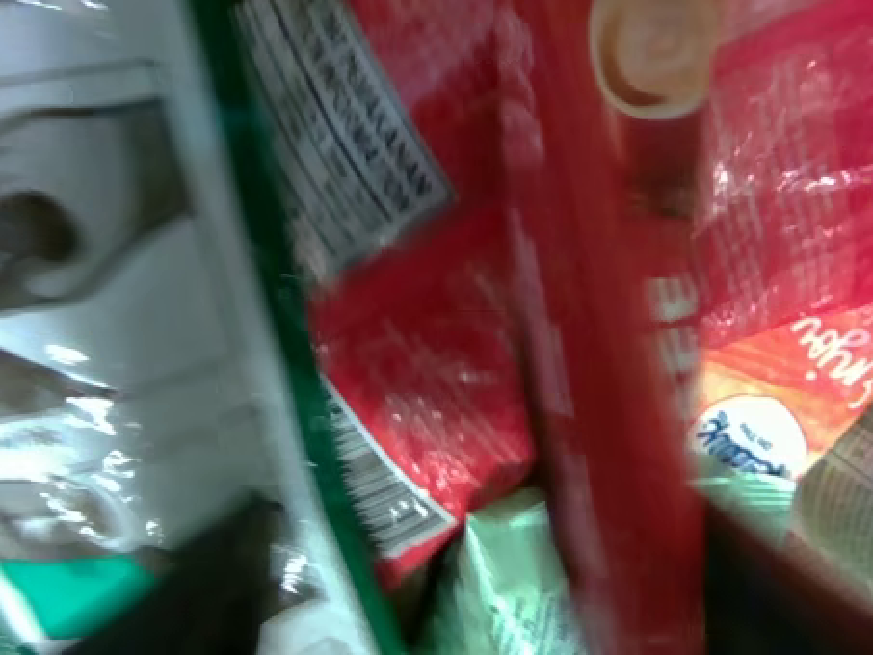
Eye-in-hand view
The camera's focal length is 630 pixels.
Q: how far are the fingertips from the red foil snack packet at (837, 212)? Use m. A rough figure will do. 0.08 m
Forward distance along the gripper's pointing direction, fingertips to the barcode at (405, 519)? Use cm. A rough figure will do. 1 cm
